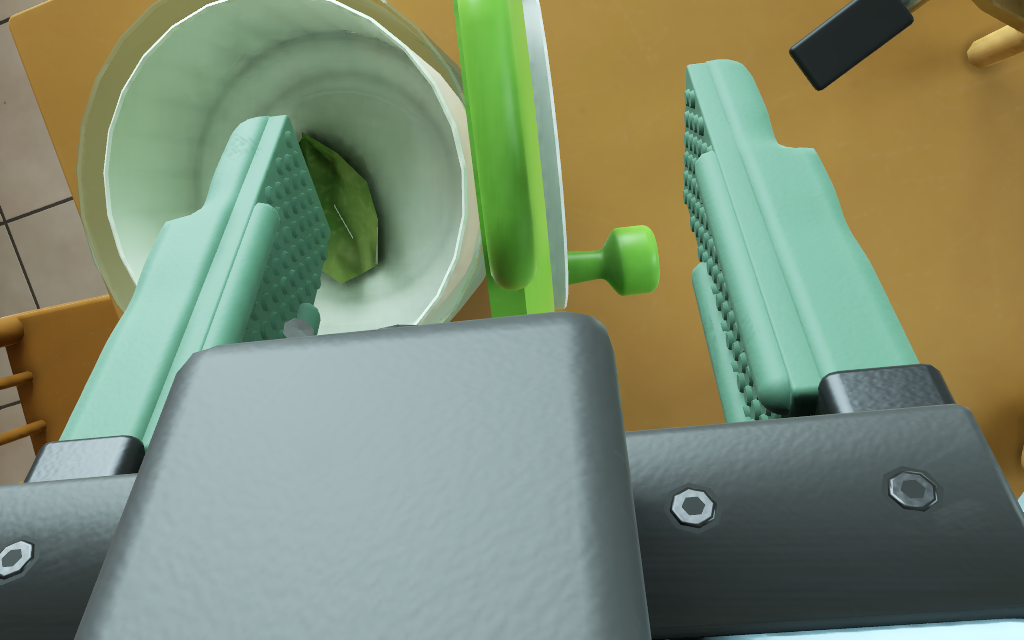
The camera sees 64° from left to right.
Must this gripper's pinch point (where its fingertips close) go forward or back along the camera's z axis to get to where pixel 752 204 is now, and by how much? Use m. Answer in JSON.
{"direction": "back", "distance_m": 0.043}

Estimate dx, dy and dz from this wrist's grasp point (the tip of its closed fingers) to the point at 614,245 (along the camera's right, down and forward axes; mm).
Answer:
(41, 4, 148)

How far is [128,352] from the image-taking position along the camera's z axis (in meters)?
0.11

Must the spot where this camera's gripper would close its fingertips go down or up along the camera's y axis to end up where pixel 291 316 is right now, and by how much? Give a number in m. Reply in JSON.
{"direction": "down", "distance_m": 0.031}

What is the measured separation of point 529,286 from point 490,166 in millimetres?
46

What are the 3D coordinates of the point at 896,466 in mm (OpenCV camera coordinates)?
(32, 12, 69)

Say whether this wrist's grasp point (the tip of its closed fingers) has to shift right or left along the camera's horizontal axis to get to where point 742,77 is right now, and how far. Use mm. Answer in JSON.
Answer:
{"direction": "right", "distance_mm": 41}

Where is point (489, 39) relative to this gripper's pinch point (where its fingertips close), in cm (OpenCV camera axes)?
(-0.1, -2.2, 0.0)

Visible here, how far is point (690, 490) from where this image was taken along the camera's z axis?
0.229 ft

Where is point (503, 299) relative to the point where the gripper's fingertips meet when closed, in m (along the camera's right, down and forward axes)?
(0.001, 0.026, 0.041)

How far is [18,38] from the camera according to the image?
2.029 feet

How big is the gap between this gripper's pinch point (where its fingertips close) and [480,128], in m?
0.008

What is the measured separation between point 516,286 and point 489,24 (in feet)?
0.17

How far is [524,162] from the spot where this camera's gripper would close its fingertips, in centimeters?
0.9

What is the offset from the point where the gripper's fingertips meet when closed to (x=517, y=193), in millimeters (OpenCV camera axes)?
(4, 7, 5)

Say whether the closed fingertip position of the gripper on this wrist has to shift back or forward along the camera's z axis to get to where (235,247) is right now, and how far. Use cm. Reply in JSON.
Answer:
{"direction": "back", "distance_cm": 3.4}

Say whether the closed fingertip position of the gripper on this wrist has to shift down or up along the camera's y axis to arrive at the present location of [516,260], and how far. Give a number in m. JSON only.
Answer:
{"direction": "down", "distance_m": 0.019}

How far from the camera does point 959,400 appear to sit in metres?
0.55

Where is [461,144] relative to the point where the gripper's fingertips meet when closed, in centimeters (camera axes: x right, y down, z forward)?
(-2.4, -6.5, 29.3)
